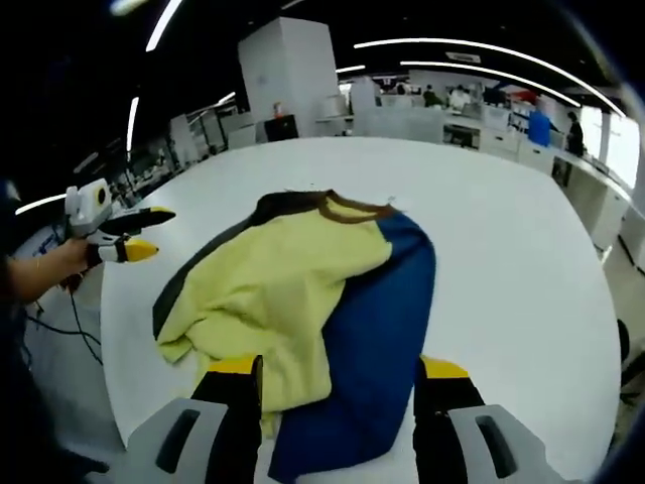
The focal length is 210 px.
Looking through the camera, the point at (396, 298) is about 0.211m away.
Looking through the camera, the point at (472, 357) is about 0.151m away.
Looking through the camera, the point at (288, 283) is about 0.193m away.
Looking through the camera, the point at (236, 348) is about 0.192m away.
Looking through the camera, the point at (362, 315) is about 0.202m away.
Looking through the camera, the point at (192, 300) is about 0.209m away.
